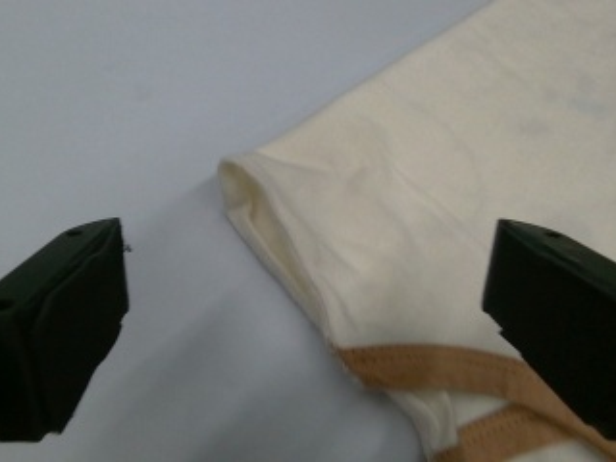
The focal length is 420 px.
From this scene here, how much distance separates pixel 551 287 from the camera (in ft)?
0.262

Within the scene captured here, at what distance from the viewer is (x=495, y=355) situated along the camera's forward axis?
122 mm

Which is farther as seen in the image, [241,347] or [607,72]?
[607,72]

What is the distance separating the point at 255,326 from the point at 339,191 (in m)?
0.056

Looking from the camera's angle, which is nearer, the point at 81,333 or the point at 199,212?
the point at 81,333

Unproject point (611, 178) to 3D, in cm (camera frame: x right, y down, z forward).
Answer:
(11.8, -2.1, 17.1)

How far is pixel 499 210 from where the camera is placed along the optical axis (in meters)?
0.156

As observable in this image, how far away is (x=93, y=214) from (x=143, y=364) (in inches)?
2.08

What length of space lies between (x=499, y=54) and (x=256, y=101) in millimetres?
116

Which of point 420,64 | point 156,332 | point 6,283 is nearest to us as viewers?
point 6,283

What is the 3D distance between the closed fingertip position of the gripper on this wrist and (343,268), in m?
0.025

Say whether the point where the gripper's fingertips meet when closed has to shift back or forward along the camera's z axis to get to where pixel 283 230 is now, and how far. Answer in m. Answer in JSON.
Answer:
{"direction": "forward", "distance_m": 0.023}

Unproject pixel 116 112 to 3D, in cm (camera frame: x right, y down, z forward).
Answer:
(-7.2, -4.5, 15.2)

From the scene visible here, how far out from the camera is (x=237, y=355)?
0.394 ft

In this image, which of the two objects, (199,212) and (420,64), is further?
(420,64)

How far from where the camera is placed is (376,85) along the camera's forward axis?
0.176 meters

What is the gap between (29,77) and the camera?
154mm

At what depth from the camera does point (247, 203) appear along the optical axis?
140mm

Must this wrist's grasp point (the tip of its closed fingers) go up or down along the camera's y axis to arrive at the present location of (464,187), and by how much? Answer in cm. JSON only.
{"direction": "up", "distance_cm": 2.3}

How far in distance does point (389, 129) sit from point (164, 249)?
97 mm

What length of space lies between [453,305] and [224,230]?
0.078 metres

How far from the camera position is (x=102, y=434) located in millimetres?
106

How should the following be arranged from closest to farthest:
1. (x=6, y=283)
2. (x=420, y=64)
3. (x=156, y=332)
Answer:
1. (x=6, y=283)
2. (x=156, y=332)
3. (x=420, y=64)

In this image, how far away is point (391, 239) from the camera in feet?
0.471

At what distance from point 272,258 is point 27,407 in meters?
0.082

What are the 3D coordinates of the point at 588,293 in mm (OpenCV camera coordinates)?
(47, 11, 74)

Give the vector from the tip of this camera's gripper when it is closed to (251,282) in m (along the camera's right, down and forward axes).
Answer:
(-0.019, 0.009, 0.017)
